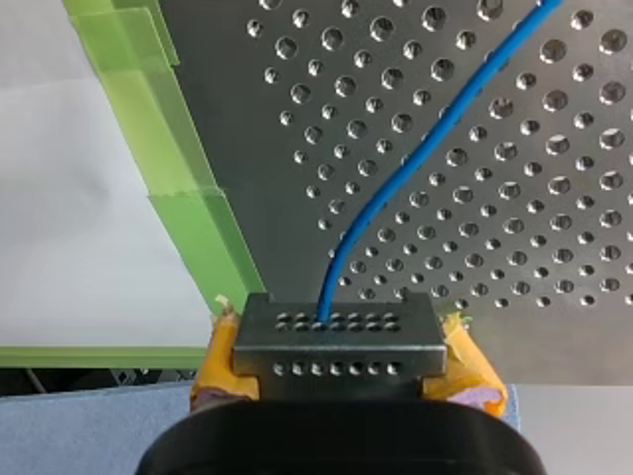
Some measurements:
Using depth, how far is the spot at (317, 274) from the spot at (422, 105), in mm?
119
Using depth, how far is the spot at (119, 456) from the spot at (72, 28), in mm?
328
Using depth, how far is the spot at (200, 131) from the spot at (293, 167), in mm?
47
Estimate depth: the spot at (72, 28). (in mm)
269
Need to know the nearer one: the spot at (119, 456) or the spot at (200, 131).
spot at (200, 131)
